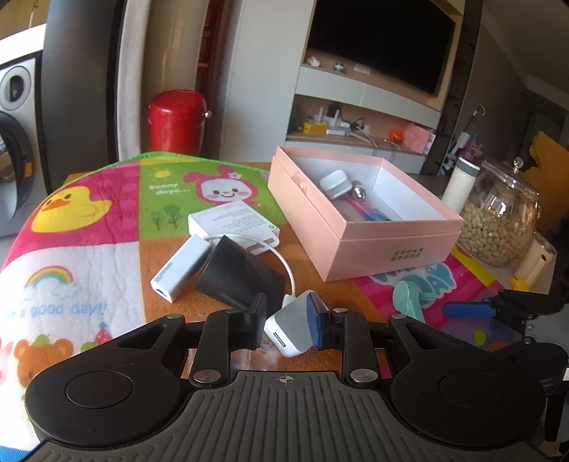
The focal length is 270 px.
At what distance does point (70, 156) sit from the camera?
82.3 centimetres

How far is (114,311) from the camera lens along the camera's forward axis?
0.174 m

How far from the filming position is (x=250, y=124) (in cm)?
159.6

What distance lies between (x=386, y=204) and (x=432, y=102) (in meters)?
2.648

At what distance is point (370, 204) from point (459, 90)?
119.80 inches

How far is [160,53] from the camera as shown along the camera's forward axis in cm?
97.9

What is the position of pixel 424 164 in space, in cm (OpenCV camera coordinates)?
(155.6, -78.0, 261.5)

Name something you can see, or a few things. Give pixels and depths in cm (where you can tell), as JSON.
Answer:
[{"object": "white bottle", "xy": [459, 185], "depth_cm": 56.0}, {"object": "black wedge-shaped stand", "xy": [238, 274], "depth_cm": 19.0}, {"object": "silver adapter", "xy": [180, 270], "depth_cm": 19.8}, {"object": "white flat box", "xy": [231, 222], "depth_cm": 26.2}, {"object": "white USB charger plug", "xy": [292, 329]}]

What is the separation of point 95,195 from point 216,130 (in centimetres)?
144.6

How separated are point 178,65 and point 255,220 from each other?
1.276 metres

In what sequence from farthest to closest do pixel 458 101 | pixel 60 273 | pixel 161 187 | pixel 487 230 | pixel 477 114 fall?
1. pixel 477 114
2. pixel 458 101
3. pixel 487 230
4. pixel 161 187
5. pixel 60 273

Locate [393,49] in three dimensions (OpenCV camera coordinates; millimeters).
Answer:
(920, -1573, 1727)

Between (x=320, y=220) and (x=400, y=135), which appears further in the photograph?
(x=400, y=135)

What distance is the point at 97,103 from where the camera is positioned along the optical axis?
769 mm

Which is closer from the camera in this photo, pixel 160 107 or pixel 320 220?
pixel 320 220

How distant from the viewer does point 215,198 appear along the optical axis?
0.344m

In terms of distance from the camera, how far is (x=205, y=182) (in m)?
0.373

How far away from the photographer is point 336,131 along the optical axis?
2.111 metres
